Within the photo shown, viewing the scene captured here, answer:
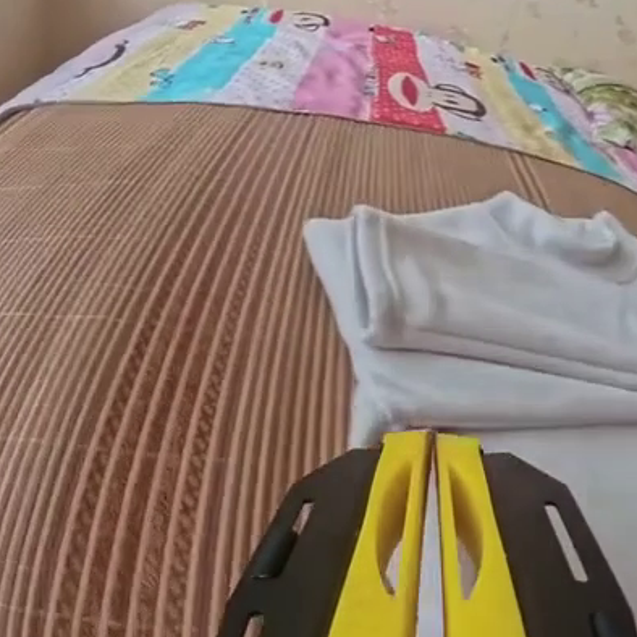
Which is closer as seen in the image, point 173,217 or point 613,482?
point 613,482

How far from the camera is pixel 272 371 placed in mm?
351

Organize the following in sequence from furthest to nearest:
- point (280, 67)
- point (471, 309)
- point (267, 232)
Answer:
point (280, 67) > point (267, 232) > point (471, 309)

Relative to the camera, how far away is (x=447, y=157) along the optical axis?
674mm

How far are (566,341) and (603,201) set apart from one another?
47.8 centimetres

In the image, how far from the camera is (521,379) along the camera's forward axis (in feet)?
1.028

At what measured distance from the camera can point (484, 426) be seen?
294 mm

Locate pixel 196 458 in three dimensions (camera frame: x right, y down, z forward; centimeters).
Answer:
(-8.3, 8.7, 29.3)

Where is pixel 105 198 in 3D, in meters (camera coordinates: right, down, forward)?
(-0.245, -0.146, 0.513)

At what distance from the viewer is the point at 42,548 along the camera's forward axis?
23.9cm

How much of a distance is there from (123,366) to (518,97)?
3.675ft

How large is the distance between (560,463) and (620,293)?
0.240 metres

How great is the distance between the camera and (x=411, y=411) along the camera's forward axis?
285 mm

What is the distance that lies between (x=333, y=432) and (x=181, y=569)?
137 mm

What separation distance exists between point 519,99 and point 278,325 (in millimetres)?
1013

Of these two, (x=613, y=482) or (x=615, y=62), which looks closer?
(x=613, y=482)

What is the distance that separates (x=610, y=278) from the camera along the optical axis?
449mm

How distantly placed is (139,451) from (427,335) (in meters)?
0.216

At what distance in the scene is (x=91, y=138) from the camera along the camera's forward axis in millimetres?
633

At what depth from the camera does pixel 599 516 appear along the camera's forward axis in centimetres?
25.6

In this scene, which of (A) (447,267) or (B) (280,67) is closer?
(A) (447,267)

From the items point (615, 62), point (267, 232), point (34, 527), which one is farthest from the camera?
point (615, 62)

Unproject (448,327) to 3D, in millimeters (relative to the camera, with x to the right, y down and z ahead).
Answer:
(97, 5, 338)
